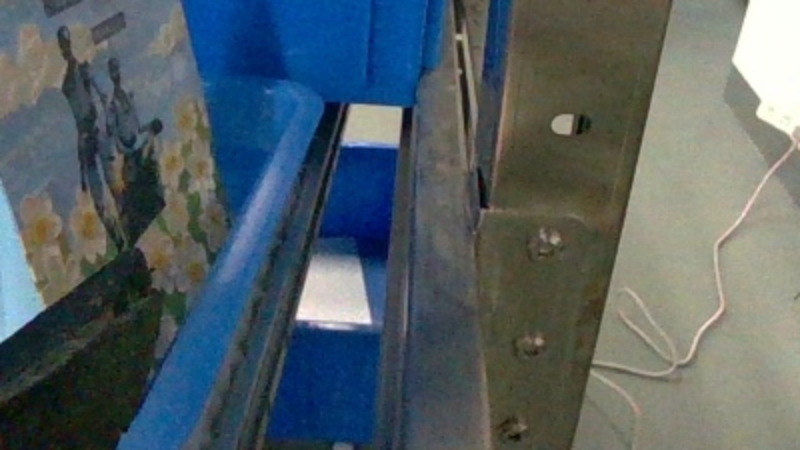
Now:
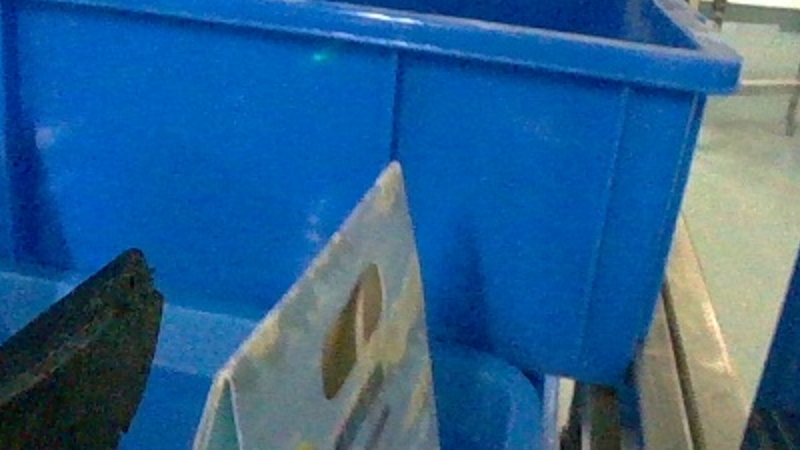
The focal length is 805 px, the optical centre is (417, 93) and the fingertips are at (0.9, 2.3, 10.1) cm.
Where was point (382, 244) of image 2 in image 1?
out of view
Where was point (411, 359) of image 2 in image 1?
out of view
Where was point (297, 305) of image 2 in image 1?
out of view
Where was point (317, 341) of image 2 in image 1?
out of view
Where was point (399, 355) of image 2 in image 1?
out of view
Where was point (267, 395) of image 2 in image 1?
out of view
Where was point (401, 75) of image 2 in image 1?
out of view
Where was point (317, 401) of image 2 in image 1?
out of view
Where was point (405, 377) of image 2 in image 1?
[147, 3]
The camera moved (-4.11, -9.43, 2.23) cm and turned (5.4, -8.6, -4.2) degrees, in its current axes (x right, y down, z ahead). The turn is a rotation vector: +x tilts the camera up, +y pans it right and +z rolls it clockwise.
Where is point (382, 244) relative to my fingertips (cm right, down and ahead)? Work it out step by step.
In image 1: out of view, so can't triangulate
Estimated depth ~ 22.6 cm
Right of the camera = (x - centre x) * depth / focal length = (382 - 417) * 22.6 / 805 = -1.0 cm
Down from the camera = (y - centre y) * depth / focal length = (244 - 93) * 22.6 / 805 = 4.2 cm
From the fingertips = (right, down, depth) - fingertips = (-1.0, 4.2, 22.6) - (0.9, 2.3, 10.1) = (-1.9, 1.9, 12.5) cm
Between the fingers? no
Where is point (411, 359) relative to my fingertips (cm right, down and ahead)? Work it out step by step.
In image 1: out of view, so can't triangulate
Estimated depth ~ 24.7 cm
Right of the camera = (x - centre x) * depth / focal length = (411 - 417) * 24.7 / 805 = -0.2 cm
Down from the camera = (y - centre y) * depth / focal length = (359 - 93) * 24.7 / 805 = 8.2 cm
From the fingertips = (right, down, depth) - fingertips = (-0.2, 8.2, 24.7) - (0.9, 2.3, 10.1) = (-1.1, 5.9, 14.6) cm
Between the fingers? no
